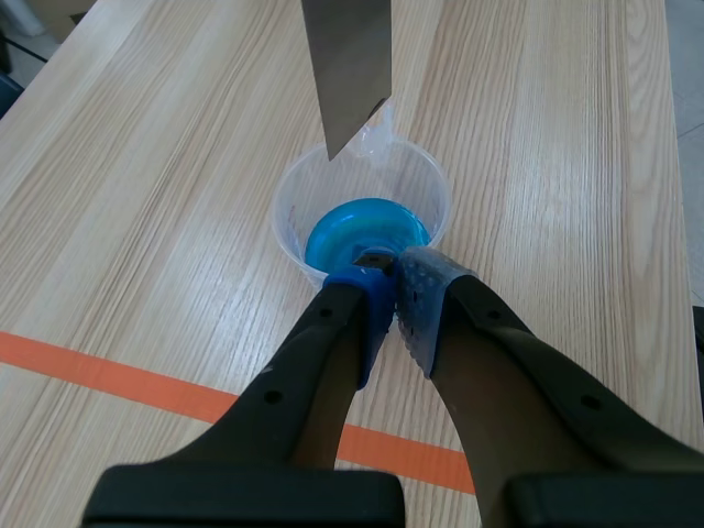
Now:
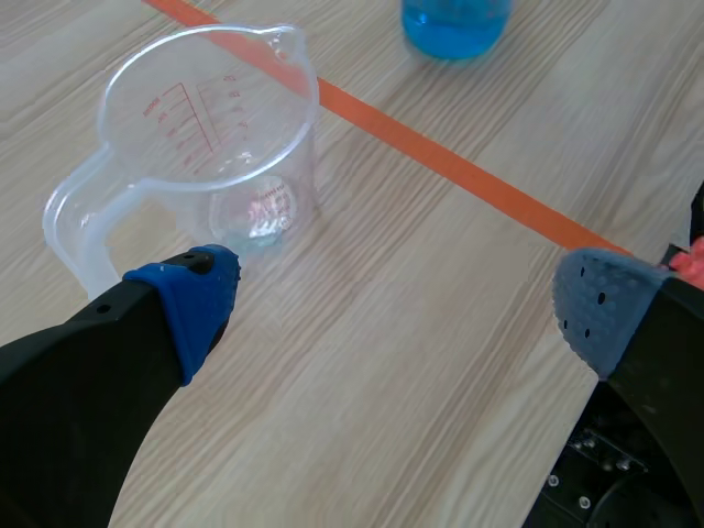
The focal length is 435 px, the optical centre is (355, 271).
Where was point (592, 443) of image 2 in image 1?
out of view
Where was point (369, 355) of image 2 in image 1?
out of view
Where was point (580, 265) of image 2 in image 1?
on the gripper
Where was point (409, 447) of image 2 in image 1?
out of view
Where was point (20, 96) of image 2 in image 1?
out of view
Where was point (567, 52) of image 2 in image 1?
[499, 243]
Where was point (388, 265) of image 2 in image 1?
out of view
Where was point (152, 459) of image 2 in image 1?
out of view
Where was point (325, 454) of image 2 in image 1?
out of view
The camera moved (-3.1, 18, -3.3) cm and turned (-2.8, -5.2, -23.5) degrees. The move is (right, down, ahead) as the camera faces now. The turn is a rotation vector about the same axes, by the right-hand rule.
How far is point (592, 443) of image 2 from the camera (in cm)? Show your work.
Same point in image 1: out of view, so can't triangulate
Depth ≈ 20.2 cm
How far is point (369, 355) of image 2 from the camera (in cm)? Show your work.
Same point in image 1: out of view, so can't triangulate
Depth ≈ 22.0 cm
